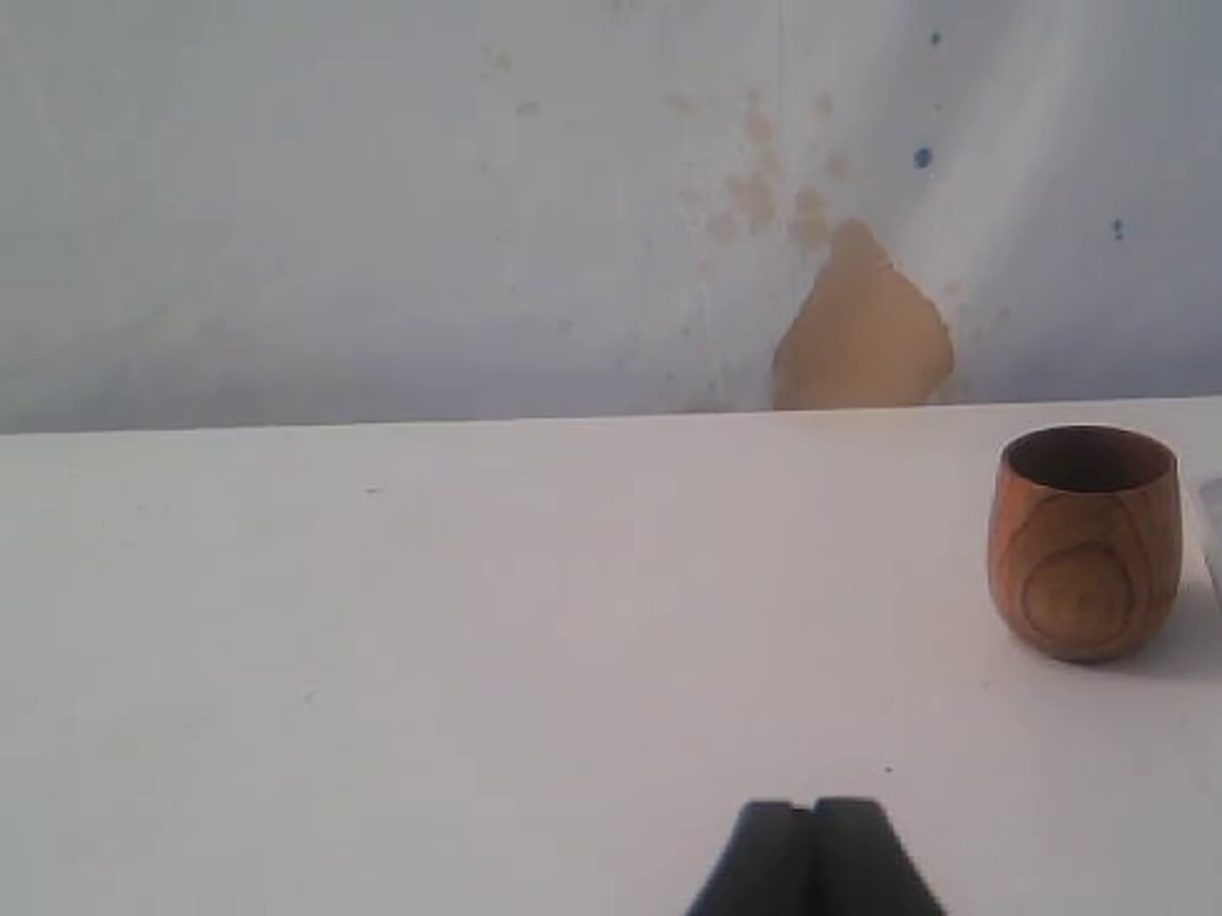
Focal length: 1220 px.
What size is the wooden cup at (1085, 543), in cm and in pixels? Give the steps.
Physical span ≈ 9.9 cm
Edges: (1085, 426), (1085, 660)
Apparent span = 660 - 426 = 234 px
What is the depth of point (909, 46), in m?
0.67
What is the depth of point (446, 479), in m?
0.67
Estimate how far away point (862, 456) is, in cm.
67.0
